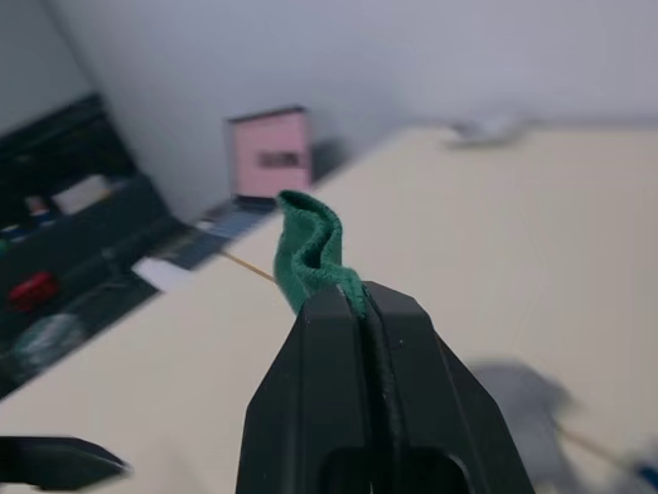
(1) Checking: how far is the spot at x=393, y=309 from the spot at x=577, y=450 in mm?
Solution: 286 mm
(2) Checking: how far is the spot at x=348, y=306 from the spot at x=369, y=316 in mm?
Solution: 4 mm
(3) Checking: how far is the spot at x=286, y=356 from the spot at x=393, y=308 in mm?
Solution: 20 mm
